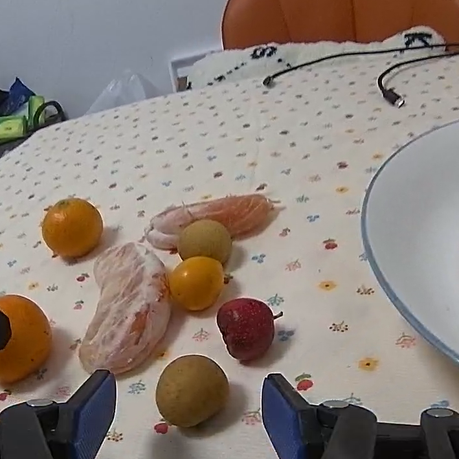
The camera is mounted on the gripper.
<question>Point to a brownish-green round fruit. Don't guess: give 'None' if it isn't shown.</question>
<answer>(x=193, y=391)</answer>
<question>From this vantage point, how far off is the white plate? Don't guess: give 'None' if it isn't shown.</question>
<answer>13 centimetres or so.</answer>
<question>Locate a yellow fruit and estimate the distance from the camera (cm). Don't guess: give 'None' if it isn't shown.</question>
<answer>(x=196, y=283), 22 centimetres</answer>
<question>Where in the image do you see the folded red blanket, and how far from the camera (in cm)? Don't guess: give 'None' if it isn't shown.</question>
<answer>None</answer>
